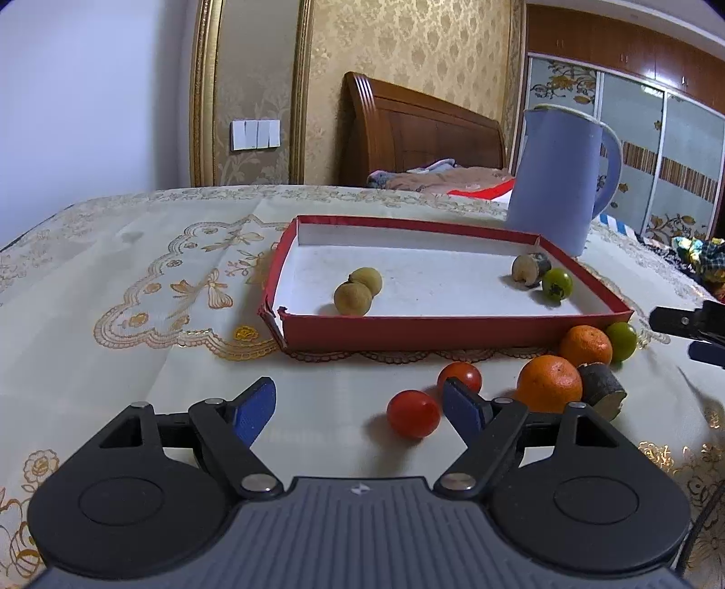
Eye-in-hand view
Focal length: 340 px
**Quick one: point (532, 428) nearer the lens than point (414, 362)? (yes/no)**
Yes

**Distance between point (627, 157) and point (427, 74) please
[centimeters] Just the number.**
249.9

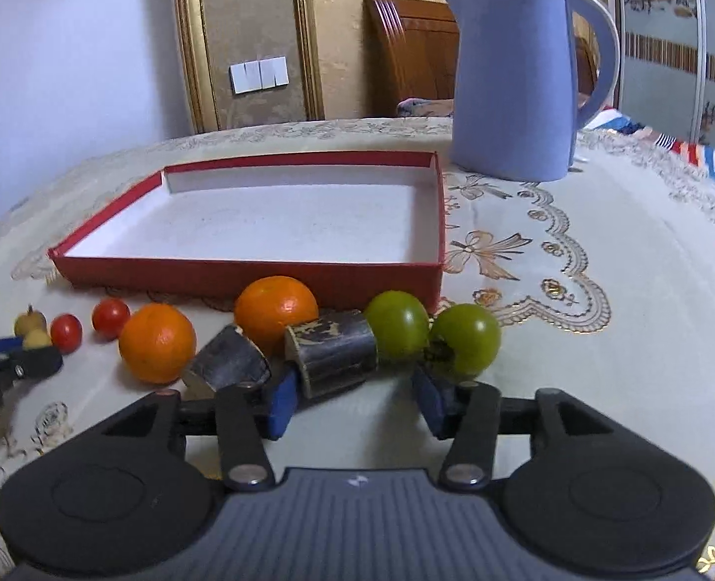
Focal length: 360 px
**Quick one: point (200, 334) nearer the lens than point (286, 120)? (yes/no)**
Yes

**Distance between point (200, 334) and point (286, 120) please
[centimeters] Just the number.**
101.2

